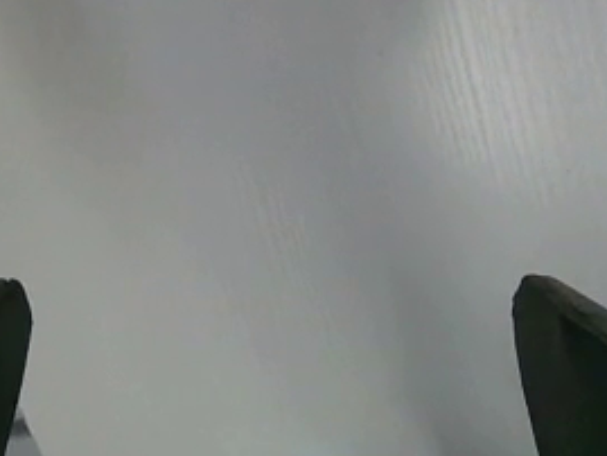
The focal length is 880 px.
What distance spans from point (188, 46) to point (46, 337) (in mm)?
139

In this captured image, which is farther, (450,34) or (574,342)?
(450,34)

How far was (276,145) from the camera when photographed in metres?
0.33

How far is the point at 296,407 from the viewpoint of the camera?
0.37 m

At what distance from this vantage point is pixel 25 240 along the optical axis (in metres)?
0.35

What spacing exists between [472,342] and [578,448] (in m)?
0.24

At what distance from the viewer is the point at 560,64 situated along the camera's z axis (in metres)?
0.31

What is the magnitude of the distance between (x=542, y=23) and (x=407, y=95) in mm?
52

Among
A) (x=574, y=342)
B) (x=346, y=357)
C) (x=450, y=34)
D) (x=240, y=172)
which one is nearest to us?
(x=574, y=342)

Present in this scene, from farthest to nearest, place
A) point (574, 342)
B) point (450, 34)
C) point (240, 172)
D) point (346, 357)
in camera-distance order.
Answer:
point (346, 357), point (240, 172), point (450, 34), point (574, 342)

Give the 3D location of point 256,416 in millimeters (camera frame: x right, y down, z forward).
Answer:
(-20, 79, 375)

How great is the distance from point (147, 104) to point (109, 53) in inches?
0.92

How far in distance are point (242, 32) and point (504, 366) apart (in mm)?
168

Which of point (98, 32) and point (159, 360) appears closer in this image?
point (98, 32)

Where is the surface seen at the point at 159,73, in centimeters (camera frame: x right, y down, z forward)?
(-5.3, -5.7, 31.9)

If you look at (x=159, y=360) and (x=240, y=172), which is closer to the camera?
(x=240, y=172)

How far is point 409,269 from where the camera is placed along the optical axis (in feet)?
1.13

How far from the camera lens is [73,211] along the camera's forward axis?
13.49 inches

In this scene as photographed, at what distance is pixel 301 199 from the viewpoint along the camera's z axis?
33.6 centimetres

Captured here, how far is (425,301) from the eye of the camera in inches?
13.77

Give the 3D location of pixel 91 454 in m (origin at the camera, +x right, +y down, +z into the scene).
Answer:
(-0.093, 0.099, 0.387)

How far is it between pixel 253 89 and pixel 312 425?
14.6cm

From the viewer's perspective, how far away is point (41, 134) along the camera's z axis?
13.03 inches
